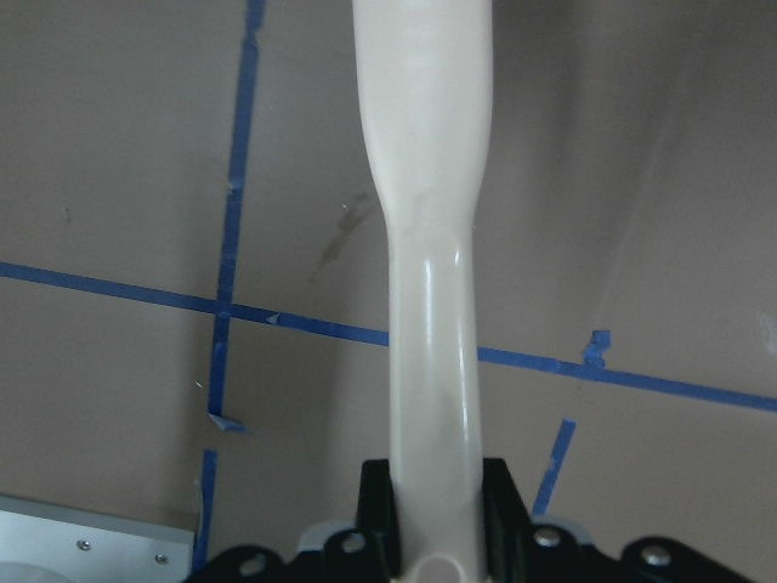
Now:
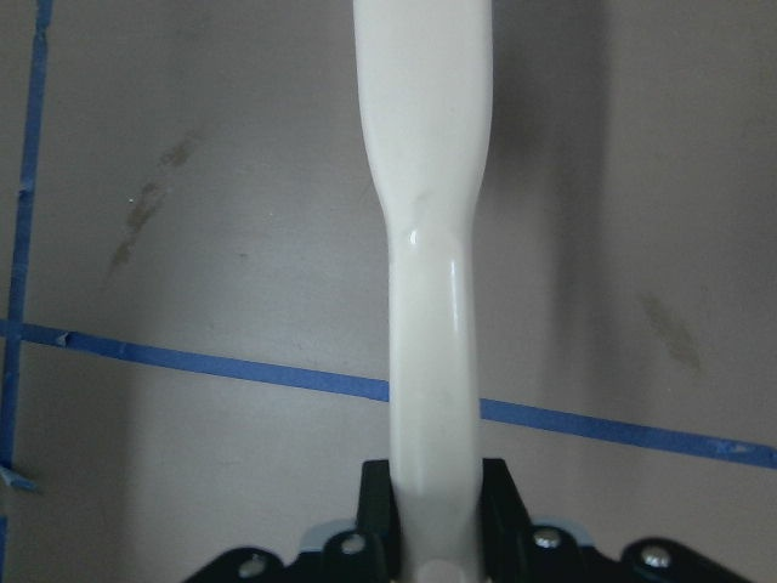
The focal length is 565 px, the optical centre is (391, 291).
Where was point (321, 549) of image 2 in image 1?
on the gripper
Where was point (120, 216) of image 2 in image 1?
[332, 219]
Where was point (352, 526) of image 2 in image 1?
on the gripper
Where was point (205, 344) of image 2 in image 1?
hidden
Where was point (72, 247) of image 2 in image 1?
[283, 242]
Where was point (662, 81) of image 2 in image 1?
out of view
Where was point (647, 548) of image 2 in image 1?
on the gripper
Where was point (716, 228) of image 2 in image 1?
out of view
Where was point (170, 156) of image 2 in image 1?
hidden
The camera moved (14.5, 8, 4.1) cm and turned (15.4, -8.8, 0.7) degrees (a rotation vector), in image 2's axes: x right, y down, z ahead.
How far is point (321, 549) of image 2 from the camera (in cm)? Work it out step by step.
In image 1: it moves with the camera, so can't triangulate
Depth by eye ≈ 11.2 cm
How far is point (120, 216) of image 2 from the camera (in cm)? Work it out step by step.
In image 1: (332, 219)
Lens distortion: small
Corrected for the turn = (332, 219) rotated by (-15.4, 8.8, -0.7) degrees = (420, 372)
Disparity in x = 420 - 120 = 300 px
Pixels from centre = 420 - 391 = 29 px
Depth = (focal length × move right - pixels from centre × move ahead) / disparity = (565 × 14.5 - 29 × 4.1) / 300 = (8192.5 - 118.9) / 300 = 8073.6 / 300 = 26.9 cm
